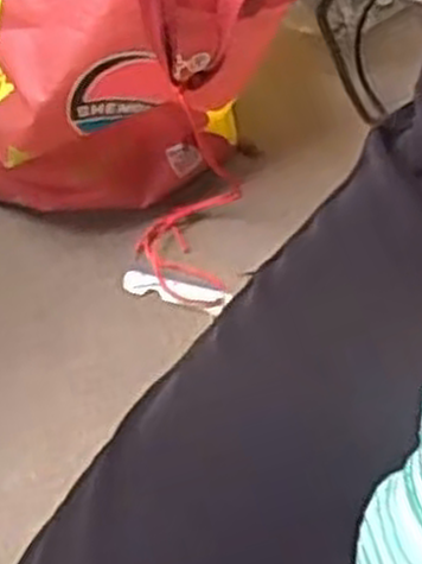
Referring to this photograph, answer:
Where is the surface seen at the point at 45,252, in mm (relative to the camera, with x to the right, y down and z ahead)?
(-136, -24, 774)

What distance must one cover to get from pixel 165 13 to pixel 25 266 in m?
0.262

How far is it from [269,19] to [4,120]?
0.690ft

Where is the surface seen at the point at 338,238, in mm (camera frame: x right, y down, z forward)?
(42, -15, 317)

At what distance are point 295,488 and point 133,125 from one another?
0.490 metres

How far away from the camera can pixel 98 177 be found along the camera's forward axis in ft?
2.421

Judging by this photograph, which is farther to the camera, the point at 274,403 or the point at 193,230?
the point at 193,230

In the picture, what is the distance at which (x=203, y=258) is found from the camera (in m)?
0.774

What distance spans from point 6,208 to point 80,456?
20.9 centimetres

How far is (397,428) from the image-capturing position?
0.924 feet

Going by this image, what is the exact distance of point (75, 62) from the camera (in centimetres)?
63.6

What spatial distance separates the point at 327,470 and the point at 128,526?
0.060m

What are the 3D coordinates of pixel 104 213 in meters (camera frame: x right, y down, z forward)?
(-0.087, -0.056, 0.768)

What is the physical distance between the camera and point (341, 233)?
31.7cm

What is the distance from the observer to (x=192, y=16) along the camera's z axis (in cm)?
62.1

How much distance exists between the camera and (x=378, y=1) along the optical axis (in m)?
0.741

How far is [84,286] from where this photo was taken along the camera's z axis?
762 mm

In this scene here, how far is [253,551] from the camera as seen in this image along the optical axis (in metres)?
0.280

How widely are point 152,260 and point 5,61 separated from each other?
0.666ft
